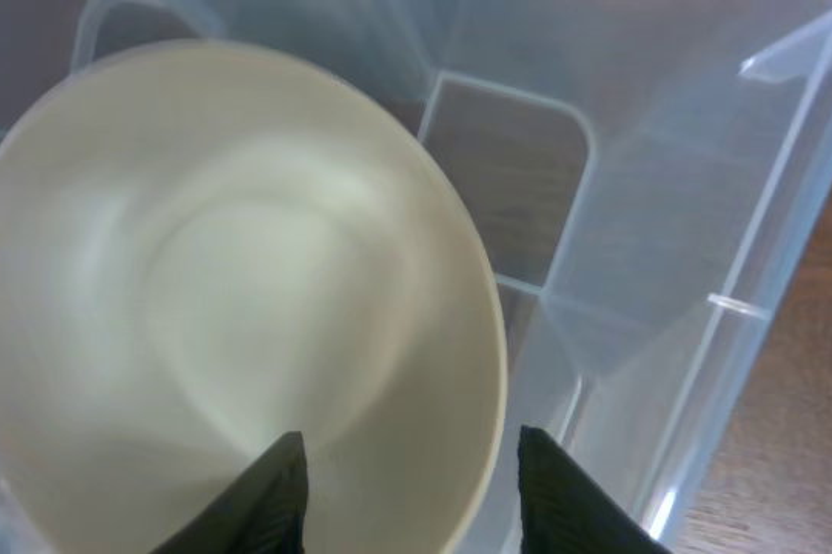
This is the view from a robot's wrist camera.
TCP move to the container at (x=632, y=125) (L/R, U/D, F/B) (millimeters; positive means right and down and forward) = (91, -44, 132)
the white bowl at (x=218, y=291) separation from fingertips (millimeters) = 153
